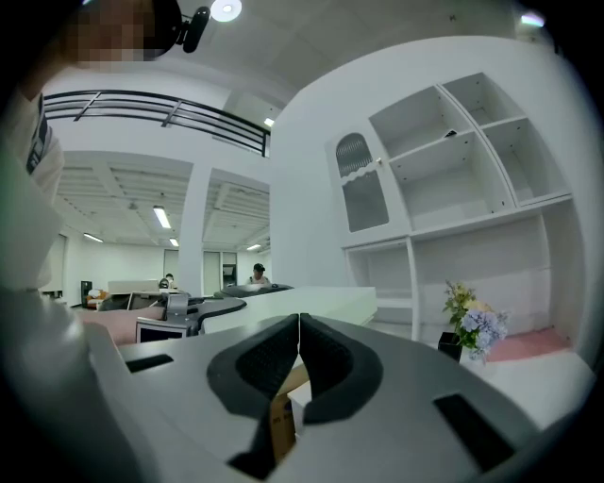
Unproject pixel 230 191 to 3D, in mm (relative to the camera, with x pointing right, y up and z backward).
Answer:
(-1138, 841, -2093)

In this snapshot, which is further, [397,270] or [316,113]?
[316,113]

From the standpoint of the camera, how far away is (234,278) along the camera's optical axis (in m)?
4.144

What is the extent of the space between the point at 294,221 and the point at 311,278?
547 millimetres

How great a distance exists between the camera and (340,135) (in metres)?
0.665

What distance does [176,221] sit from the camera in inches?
105.40

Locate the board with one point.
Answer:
[284, 307]

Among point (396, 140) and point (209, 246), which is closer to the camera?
point (396, 140)

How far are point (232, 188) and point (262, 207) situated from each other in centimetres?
76.9

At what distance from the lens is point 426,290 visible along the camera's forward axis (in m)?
0.526

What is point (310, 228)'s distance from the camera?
1.151 metres

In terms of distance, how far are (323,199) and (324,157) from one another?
0.376 m

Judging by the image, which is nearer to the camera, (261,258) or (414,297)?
(414,297)

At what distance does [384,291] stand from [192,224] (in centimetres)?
156.0

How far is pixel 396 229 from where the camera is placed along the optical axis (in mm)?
458

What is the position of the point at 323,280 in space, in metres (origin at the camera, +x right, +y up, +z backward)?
(0.159, -0.274, -1.015)

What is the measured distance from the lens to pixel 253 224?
3.450 meters

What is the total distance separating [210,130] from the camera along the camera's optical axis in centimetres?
146.9
